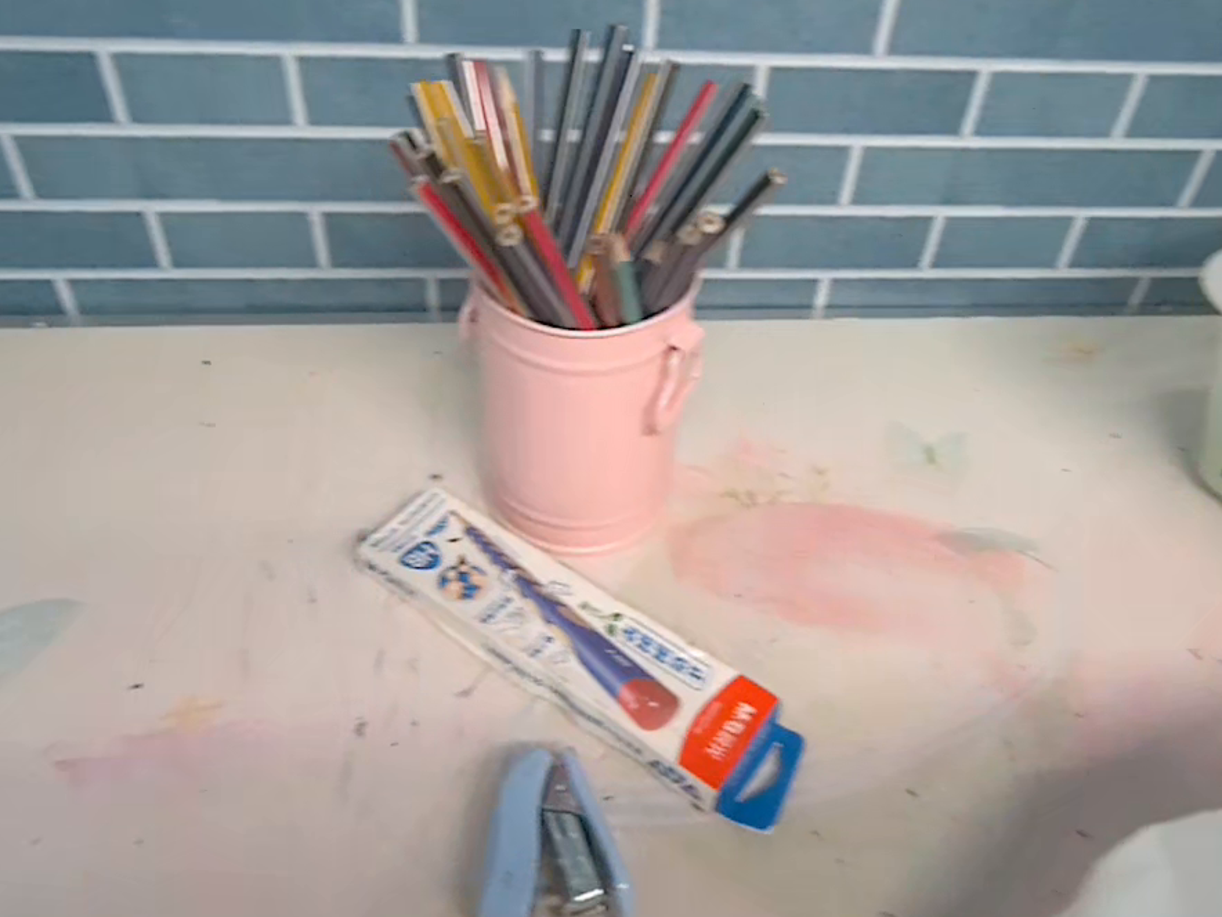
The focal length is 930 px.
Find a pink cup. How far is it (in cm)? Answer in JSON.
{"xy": [581, 390], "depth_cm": 36.9}
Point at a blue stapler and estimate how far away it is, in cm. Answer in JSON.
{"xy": [553, 851], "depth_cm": 31.2}
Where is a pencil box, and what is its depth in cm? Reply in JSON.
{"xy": [664, 701], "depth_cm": 35.5}
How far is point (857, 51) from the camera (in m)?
0.483
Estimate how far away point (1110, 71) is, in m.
0.513
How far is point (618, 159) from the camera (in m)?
0.349
